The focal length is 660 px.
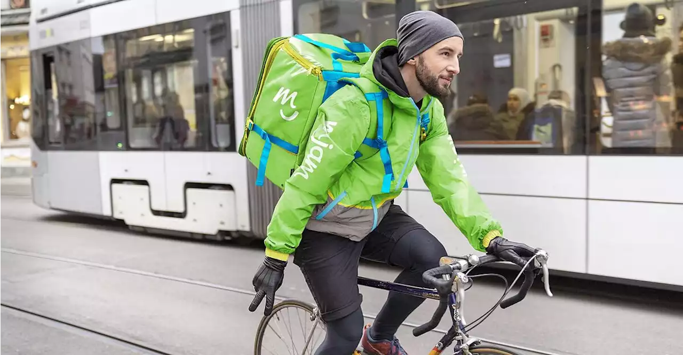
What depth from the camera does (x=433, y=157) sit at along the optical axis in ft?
8.91

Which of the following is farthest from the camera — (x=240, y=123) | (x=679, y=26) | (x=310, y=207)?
(x=240, y=123)

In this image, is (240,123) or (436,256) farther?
(240,123)

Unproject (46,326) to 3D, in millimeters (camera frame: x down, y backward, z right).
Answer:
(1083, -4805, -2145)

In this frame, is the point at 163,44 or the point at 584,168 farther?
the point at 163,44

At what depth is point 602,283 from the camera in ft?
18.4

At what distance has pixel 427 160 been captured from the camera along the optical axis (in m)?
2.74

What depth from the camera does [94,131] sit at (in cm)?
938

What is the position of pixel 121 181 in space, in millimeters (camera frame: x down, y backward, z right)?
(58, -9047, -3016)

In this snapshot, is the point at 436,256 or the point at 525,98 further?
the point at 525,98

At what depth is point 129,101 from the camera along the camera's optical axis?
884 cm

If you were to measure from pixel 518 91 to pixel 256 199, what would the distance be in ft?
10.4

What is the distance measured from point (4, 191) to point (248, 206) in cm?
1149

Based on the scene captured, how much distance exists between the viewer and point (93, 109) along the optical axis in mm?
9383

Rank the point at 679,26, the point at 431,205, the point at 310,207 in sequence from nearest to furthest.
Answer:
the point at 310,207 < the point at 679,26 < the point at 431,205

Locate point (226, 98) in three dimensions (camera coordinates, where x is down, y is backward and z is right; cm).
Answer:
(-90, -756, -132)

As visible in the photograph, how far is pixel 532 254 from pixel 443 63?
0.76m

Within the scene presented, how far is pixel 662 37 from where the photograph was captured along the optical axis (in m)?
4.74

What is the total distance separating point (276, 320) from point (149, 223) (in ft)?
19.6

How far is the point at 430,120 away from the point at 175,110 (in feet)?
19.8

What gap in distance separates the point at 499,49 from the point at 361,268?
7.82 ft

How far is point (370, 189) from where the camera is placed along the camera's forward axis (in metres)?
2.50

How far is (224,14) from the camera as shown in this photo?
24.3 feet
